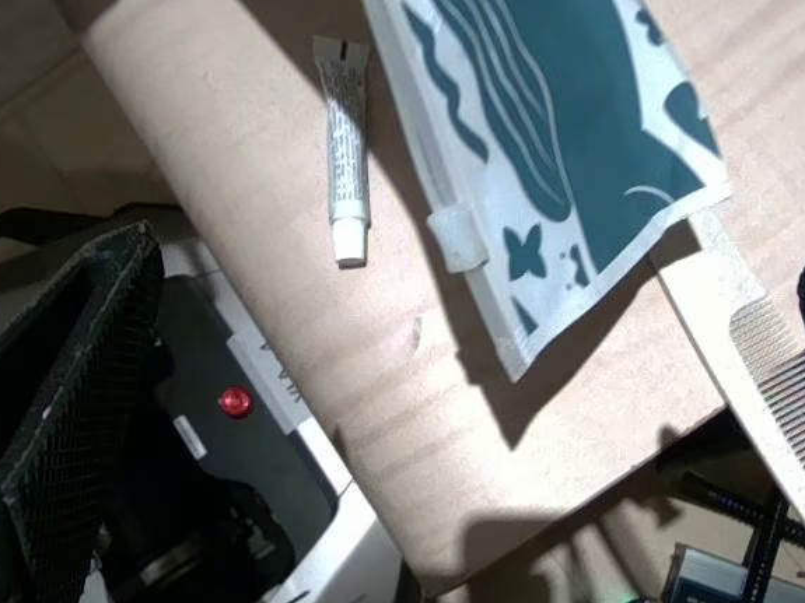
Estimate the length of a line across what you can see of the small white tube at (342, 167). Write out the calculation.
Real size ≈ 7.6 cm
Edges: (341, 41), (343, 267)
Apparent size = √((343 - 341)² + (267 - 41)²) = 226 px
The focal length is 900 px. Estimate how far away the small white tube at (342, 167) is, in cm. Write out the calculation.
Depth = focal length · real size / apparent size = 900 · 7.6 / 226 = 30.3 cm
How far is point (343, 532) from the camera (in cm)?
76.8
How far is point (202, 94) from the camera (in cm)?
30.3
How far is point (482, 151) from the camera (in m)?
0.18
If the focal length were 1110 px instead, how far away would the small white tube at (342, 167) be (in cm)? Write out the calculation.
Depth = focal length · real size / apparent size = 1110 · 7.6 / 226 = 37.3 cm
